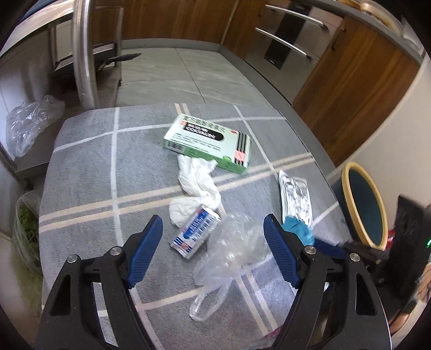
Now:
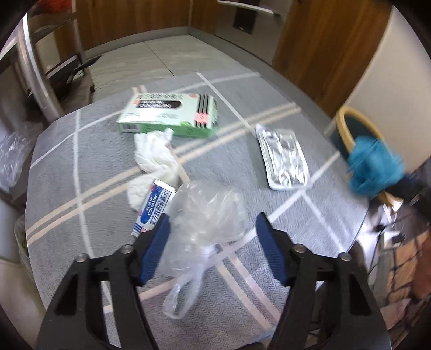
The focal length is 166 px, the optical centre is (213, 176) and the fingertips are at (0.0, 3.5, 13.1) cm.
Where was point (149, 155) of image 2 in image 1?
[193, 179]
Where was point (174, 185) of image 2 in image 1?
[214, 211]
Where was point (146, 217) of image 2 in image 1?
[188, 234]
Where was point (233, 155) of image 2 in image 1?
[259, 194]
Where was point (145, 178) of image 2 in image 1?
[190, 200]
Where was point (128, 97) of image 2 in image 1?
[172, 113]
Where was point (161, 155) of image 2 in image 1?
[205, 182]
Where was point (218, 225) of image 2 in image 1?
[252, 250]
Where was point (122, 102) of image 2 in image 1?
[165, 116]
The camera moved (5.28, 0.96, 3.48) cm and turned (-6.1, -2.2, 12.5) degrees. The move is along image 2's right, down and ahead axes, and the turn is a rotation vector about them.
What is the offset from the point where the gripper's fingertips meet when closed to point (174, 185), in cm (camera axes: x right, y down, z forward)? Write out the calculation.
In image 1: (214, 211)
Lens distortion: small
With the camera's turn undone = (214, 211) rotated by (6.1, 2.2, -12.5) degrees = (226, 191)
Disparity in x = 226 - 174 = 52 px
Pixels from centre = 226 - 213 = 13 px
Depth = (focal length × move right - pixels from centre × move ahead) / disparity = (166 × 5.28 - 13 × 3.48) / 52 = (876.48 - 45.24) / 52 = 831.24 / 52 = 16.0 cm
Right of the camera = (x - centre x) × depth / focal length = (174 - 213) × 16.0 / 166 = -3.8 cm
Down from the camera = (y - centre y) × depth / focal length = (185 - 176) × 16.0 / 166 = 0.9 cm
From the fingertips = (right, down, depth) - fingertips = (-3.8, 0.9, 16.0) - (0.0, 3.5, 13.1) = (-3.8, -2.6, 2.9) cm
Would closing now pinch that exact spot? no
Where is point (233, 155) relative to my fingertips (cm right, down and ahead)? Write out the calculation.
In image 1: (259, 194)
Lens distortion: small
With the camera's turn undone = (259, 194) rotated by (6.1, 2.2, -12.5) degrees = (267, 165)
Disparity in x = 267 - 233 = 34 px
Pixels from centre = 267 - 213 = 54 px
Depth = (focal length × move right - pixels from centre × move ahead) / disparity = (166 × 5.28 - 54 × 3.48) / 34 = (876.48 - 187.92) / 34 = 688.56 / 34 = 20.3 cm
Right of the camera = (x - centre x) × depth / focal length = (233 - 213) × 20.3 / 166 = 2.4 cm
Down from the camera = (y - centre y) × depth / focal length = (155 - 176) × 20.3 / 166 = -2.6 cm
From the fingertips = (right, down, depth) - fingertips = (2.4, -2.6, 20.3) - (0.0, 3.5, 13.1) = (2.4, -6.1, 7.2) cm
Would closing now pinch that exact spot? no
